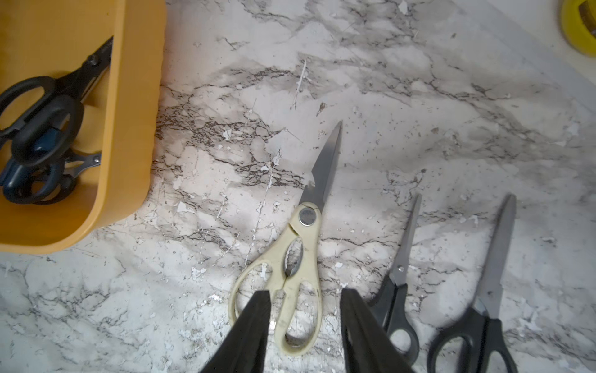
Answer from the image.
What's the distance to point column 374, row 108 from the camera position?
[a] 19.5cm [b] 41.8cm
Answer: a
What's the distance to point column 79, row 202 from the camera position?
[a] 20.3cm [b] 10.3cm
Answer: a
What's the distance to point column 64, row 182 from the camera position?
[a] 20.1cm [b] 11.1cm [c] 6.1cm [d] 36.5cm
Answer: a
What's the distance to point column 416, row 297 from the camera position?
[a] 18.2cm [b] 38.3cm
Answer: a
